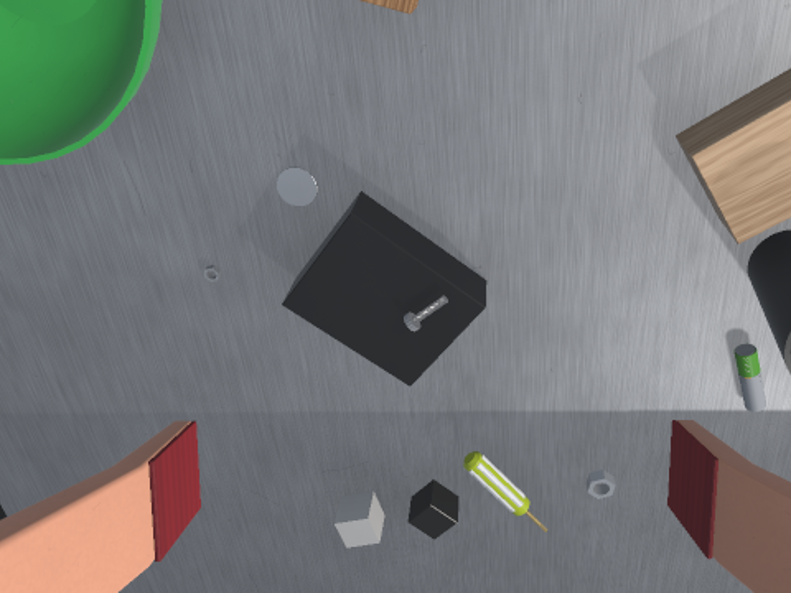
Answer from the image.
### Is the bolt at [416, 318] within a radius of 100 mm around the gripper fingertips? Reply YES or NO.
NO

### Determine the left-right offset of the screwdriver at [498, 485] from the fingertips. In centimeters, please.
right: 4.8 cm

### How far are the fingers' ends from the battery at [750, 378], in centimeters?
37.7 cm

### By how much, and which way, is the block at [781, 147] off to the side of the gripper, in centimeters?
right: 18.3 cm

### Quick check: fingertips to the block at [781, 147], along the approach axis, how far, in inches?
8.7 in

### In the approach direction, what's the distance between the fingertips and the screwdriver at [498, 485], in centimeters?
35.2 cm

